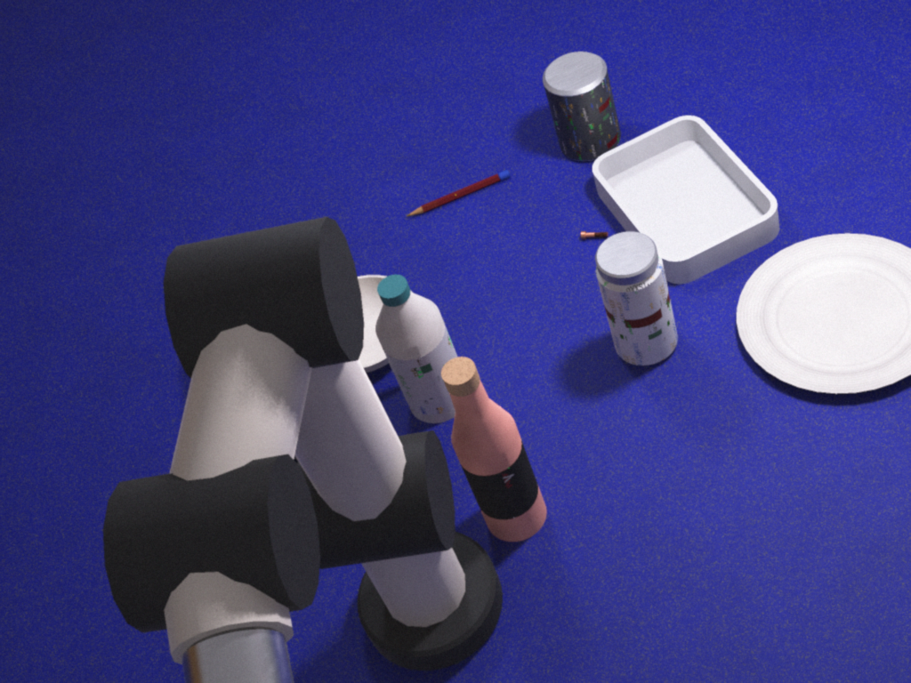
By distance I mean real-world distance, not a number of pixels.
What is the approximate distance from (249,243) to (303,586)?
0.232 m

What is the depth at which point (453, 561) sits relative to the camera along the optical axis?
1.249m

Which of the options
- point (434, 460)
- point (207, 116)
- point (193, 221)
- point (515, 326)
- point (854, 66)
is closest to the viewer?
point (434, 460)

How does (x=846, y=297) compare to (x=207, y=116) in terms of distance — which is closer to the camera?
(x=846, y=297)

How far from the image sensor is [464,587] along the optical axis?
127.9cm

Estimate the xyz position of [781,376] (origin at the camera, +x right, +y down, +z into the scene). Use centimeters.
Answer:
(31.9, 3.4, 136.6)

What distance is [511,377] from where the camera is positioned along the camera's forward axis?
1469mm

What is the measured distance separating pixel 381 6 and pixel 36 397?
728mm

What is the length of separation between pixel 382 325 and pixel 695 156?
18.20 inches

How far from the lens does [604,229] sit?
157.1 cm

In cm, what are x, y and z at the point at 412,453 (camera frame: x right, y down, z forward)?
(-3.5, 9.1, 113.5)

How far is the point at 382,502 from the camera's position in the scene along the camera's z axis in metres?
1.118

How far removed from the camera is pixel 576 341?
1.478 metres

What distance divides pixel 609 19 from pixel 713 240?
428 millimetres

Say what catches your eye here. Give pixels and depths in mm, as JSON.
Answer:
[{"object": "tray", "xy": [687, 197], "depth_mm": 1565}]

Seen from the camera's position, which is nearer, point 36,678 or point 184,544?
point 184,544

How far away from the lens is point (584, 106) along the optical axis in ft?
5.174

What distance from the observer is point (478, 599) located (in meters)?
1.269
